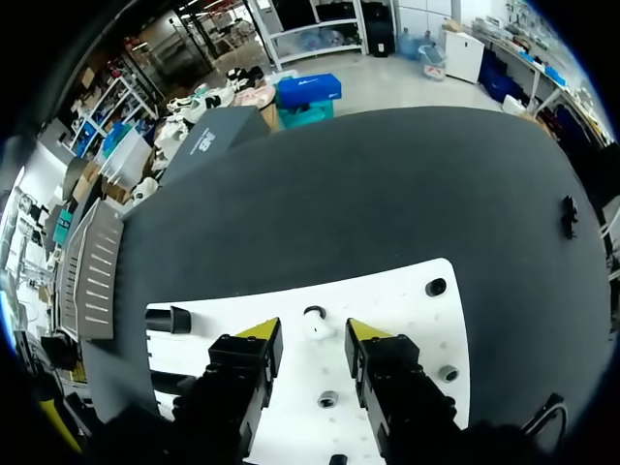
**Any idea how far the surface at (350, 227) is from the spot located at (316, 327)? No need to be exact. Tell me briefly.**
They're about 8 cm apart.

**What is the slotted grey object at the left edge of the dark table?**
It is a grey plastic basket or bin with slots in its side.

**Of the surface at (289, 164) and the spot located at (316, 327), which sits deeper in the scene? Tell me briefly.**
I'd go with the surface at (289, 164).

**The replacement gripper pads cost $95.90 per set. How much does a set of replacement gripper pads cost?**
A set of replacement gripper pads costs $95.90.

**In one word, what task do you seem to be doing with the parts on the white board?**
Assembly

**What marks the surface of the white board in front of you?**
Scattered round holes

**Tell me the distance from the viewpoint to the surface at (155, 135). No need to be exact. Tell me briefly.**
Maybe 160 cm.

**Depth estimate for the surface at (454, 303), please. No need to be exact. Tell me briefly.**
It's about 11 cm away.

